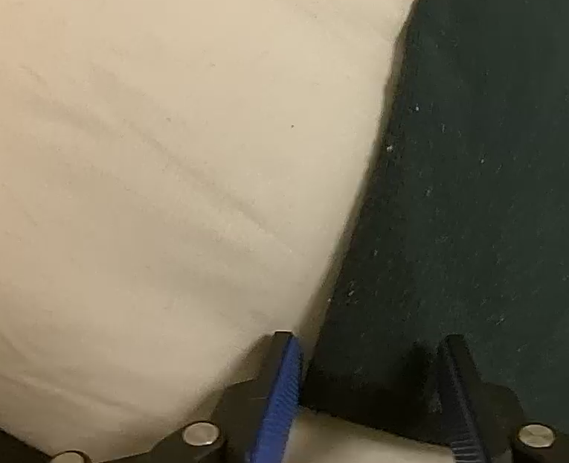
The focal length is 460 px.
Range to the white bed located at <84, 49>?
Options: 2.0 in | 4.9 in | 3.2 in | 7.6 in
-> 4.9 in
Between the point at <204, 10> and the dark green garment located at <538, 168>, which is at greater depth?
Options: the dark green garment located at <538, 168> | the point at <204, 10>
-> the dark green garment located at <538, 168>
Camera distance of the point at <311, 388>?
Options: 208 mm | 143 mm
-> 143 mm
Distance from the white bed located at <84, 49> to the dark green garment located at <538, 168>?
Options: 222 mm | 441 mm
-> 222 mm
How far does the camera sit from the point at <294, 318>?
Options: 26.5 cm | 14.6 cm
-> 14.6 cm
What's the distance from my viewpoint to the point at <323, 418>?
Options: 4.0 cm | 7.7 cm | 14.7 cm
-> 14.7 cm
